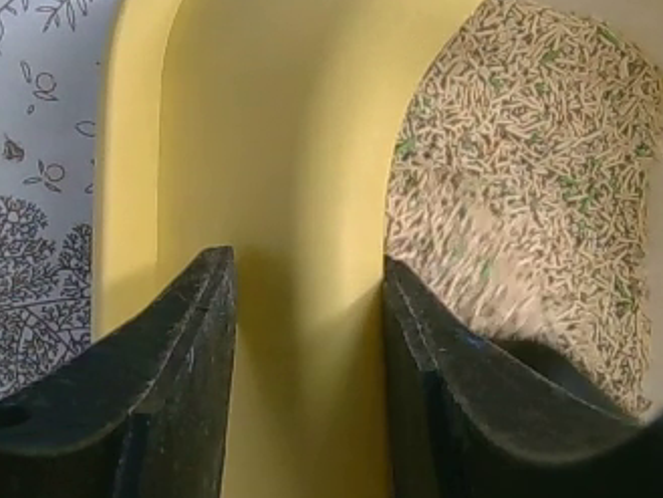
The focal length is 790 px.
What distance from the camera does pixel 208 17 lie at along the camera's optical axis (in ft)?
0.543

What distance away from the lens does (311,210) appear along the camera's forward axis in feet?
0.431

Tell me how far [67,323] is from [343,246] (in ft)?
0.477

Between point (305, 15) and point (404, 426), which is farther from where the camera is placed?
point (305, 15)

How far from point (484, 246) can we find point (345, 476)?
0.197 meters

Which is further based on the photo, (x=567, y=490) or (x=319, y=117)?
(x=319, y=117)

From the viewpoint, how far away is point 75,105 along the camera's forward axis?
246 mm

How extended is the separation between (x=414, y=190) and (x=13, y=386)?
0.150 metres

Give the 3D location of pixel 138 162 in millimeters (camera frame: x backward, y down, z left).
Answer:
(-172, -19, 42)

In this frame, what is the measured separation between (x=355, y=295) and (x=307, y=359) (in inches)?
0.52

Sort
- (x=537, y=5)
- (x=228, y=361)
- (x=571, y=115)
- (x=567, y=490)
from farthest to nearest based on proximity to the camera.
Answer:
(x=571, y=115) → (x=537, y=5) → (x=228, y=361) → (x=567, y=490)

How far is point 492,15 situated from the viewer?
0.301 meters

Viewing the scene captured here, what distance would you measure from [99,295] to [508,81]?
0.204 meters

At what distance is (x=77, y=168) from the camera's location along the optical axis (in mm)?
247

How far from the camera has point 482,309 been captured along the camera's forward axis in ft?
1.028

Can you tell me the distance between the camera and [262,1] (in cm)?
15.1

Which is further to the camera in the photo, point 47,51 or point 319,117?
point 47,51

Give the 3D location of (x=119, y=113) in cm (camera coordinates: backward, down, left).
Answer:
(-16.9, -2.9, 4.6)

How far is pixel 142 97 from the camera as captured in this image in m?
0.172

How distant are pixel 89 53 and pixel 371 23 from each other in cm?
15.0

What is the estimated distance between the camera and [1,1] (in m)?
0.235

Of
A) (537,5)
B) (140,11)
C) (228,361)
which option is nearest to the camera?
(228,361)

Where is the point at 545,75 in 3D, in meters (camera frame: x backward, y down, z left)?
(-0.321, -0.071, -0.088)
